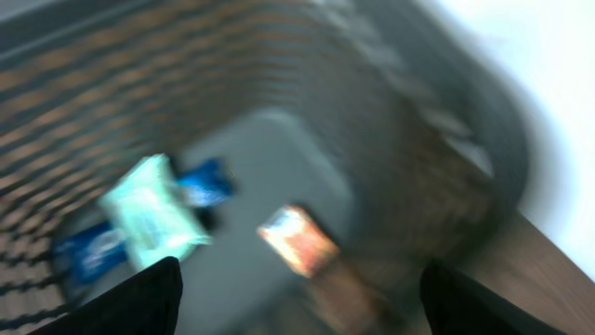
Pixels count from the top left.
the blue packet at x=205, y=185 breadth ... 5.7 centimeters
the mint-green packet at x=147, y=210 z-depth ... 34.7 centimeters
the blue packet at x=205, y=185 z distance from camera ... 37.6 centimeters
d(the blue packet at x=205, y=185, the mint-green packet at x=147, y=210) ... 7.1 centimeters
